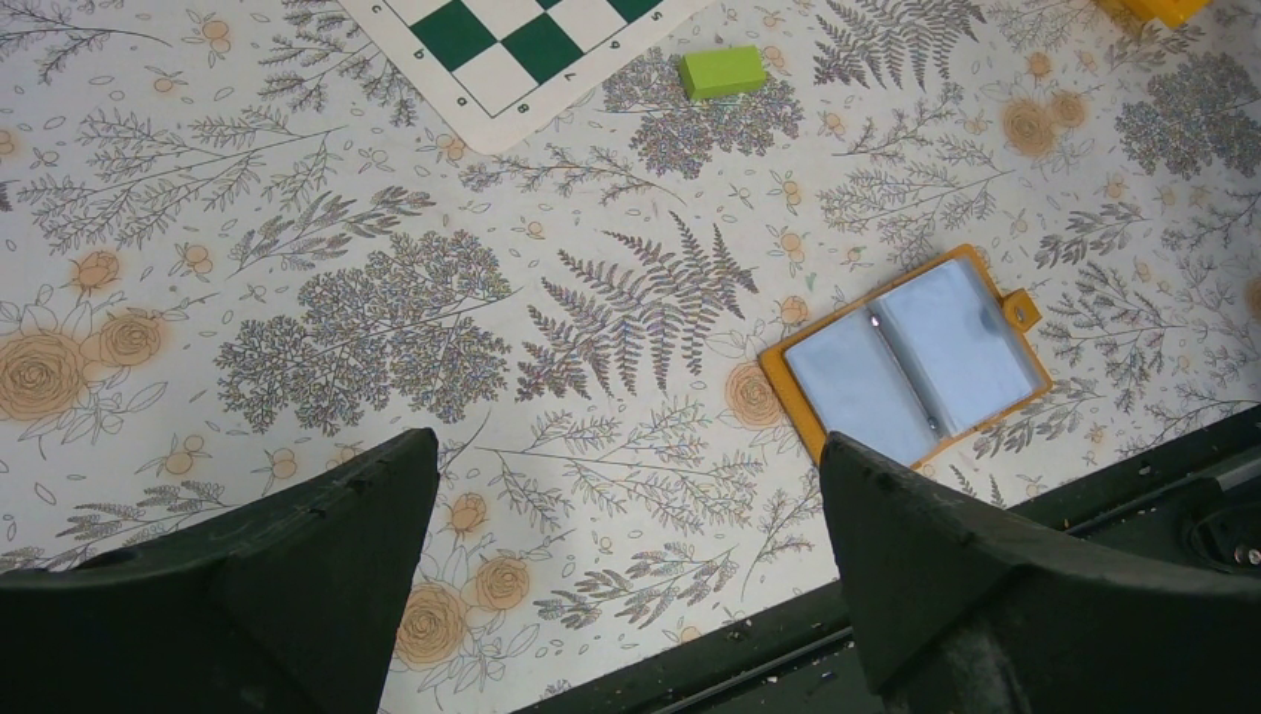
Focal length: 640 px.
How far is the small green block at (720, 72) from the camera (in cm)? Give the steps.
Real size ~ 5.2 cm
Edge pixels: (682, 79), (761, 65)
Apparent size = sqrt((761 - 682)**2 + (79 - 65)**2) = 80 px
Depth = focal length * real size / apparent size = 640 * 5.2 / 80 = 41.6 cm
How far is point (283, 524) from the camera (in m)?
0.09
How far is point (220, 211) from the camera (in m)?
0.33
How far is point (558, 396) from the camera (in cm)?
34.7
